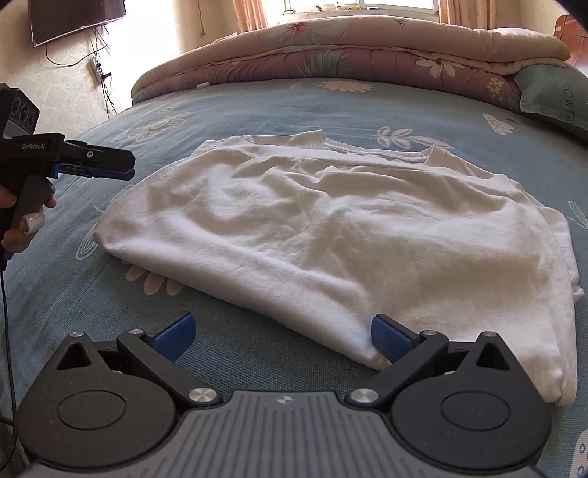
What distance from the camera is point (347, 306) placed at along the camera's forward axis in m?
0.160

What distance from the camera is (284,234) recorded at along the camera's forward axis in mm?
207

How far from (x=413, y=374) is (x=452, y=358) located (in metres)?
0.024

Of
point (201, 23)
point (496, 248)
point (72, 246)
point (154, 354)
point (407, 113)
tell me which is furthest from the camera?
point (201, 23)

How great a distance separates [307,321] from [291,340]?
1.5 centimetres

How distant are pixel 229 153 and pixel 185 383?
29.7 cm

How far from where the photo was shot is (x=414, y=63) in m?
0.585

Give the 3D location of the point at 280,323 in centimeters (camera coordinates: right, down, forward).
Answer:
(-0.3, 4.2, 16.0)

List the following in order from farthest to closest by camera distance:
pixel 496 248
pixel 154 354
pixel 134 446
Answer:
pixel 496 248, pixel 154 354, pixel 134 446

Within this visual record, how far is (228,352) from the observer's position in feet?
0.489

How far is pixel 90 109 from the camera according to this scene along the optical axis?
128.8 centimetres

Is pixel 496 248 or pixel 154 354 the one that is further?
pixel 496 248

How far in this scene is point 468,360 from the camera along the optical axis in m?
0.065

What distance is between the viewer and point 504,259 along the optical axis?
0.465 feet

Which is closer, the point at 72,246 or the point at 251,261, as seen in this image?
the point at 251,261

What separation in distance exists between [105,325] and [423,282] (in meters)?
0.230

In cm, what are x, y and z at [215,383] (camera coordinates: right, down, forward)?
(-3.8, 7.2, 13.5)

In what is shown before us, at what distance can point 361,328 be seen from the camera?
5.83 inches

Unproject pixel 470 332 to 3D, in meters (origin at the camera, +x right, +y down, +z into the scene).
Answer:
(0.112, 0.048, 0.131)

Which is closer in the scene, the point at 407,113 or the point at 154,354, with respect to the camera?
the point at 154,354

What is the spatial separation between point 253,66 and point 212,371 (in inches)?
38.70

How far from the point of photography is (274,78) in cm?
79.9

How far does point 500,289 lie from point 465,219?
7.0 cm
